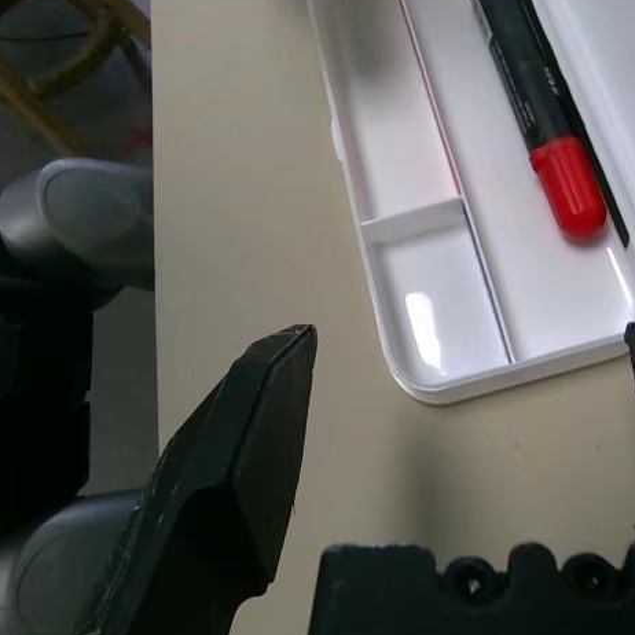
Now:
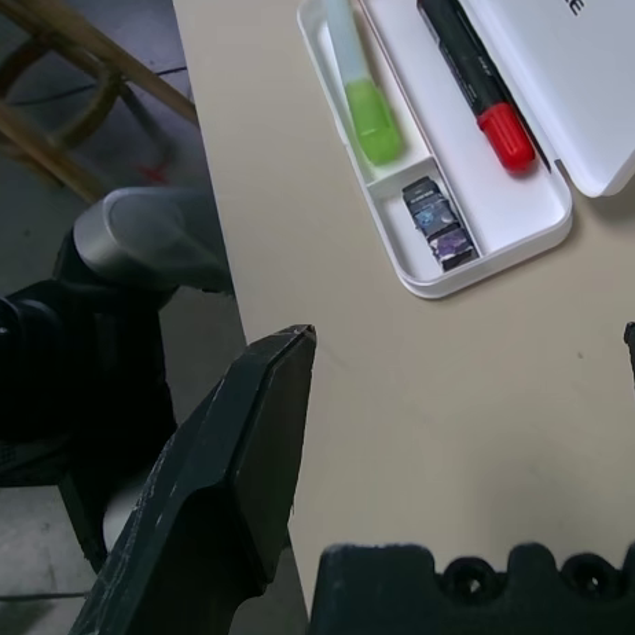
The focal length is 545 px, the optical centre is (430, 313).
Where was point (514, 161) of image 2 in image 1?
[577, 223]
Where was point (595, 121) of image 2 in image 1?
out of view
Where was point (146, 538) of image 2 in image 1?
on the gripper
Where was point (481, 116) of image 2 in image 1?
[537, 150]
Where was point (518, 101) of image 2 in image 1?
[594, 139]
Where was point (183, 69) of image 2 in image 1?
hidden
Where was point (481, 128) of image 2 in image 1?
[535, 167]
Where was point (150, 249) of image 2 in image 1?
[90, 239]
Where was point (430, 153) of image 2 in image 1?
[459, 192]
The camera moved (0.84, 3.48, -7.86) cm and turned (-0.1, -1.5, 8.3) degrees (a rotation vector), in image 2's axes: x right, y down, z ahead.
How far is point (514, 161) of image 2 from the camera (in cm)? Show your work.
In image 1: (577, 223)
Lens distortion: small
Corrected for the turn = (577, 223) rotated by (0.1, 1.5, -8.3) degrees = (578, 200)
Disparity in x = 578 - 514 = 64 px
Pixels from centre = 578 - 430 = 148 px
Depth = (focal length * move right - pixels from centre * move ahead) / disparity = (545 * 0.84 - 148 * (-7.86)) / 64 = (457.8 - (-1163.28)) / 64 = 1621.08 / 64 = 25.3 cm
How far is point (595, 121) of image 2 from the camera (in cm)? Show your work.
In image 1: out of view, so can't triangulate
Estimated depth: about 22.3 cm
